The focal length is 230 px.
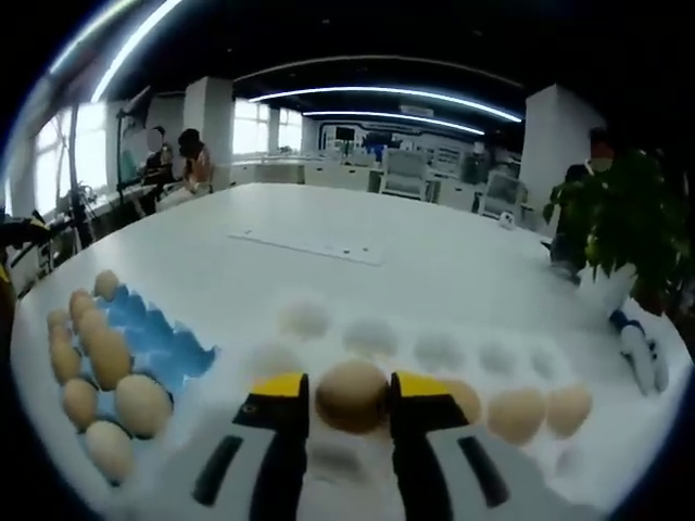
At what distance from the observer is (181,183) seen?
1.683m

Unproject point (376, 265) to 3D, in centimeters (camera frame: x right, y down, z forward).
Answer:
(3.7, -0.4, 32.8)

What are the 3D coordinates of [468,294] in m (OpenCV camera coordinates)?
(0.158, 0.035, 0.274)

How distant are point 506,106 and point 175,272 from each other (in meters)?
5.348

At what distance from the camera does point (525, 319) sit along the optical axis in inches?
9.04

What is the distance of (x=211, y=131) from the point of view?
2981 millimetres

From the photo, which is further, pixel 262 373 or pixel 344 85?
pixel 344 85

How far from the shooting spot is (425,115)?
191.72 inches

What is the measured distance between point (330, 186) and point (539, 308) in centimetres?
248.8

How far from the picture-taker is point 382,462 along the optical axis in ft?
0.282

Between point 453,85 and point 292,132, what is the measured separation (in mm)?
4258

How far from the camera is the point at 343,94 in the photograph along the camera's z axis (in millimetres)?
4726

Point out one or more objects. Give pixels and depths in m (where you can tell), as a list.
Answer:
- white tray (434,348): 0.186 m
- plant (619,217)
- brown egg (351,396): 0.094 m
- blue egg tray (165,339): 0.137 m

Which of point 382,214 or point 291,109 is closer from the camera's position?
point 382,214

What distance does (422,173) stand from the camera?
83.67 inches

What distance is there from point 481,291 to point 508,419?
0.228 m

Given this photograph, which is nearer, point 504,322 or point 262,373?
point 262,373

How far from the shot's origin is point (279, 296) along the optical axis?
24.3 centimetres
